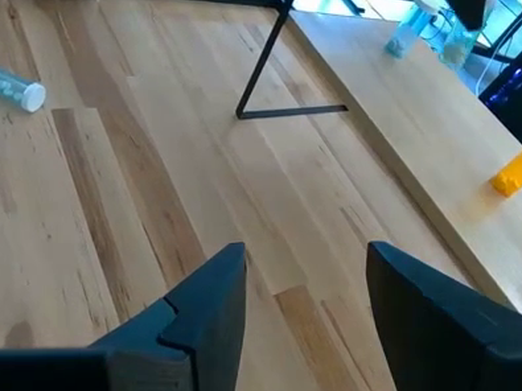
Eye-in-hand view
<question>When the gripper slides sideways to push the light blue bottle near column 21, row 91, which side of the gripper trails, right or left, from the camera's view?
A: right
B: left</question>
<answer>A</answer>
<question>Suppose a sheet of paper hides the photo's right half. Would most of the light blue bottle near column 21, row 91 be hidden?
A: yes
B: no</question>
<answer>B</answer>
